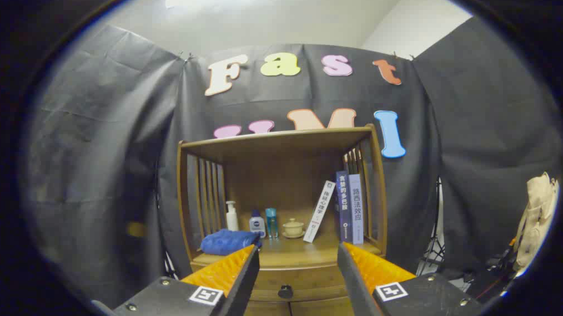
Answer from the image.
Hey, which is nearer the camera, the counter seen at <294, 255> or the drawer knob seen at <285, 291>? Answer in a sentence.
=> Weighing the counter seen at <294, 255> against the drawer knob seen at <285, 291> for camera distance, the nearer is the drawer knob.
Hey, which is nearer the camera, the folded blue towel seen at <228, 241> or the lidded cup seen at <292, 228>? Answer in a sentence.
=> Weighing the folded blue towel seen at <228, 241> against the lidded cup seen at <292, 228> for camera distance, the nearer is the folded blue towel.
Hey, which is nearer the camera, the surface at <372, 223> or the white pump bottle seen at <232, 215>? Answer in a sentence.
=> Weighing the surface at <372, 223> against the white pump bottle seen at <232, 215> for camera distance, the nearer is the surface at <372, 223>.
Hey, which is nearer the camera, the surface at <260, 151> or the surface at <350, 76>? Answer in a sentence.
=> Weighing the surface at <260, 151> against the surface at <350, 76> for camera distance, the nearer is the surface at <260, 151>.
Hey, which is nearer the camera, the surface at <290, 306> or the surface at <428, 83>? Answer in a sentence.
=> Weighing the surface at <290, 306> against the surface at <428, 83> for camera distance, the nearer is the surface at <290, 306>.
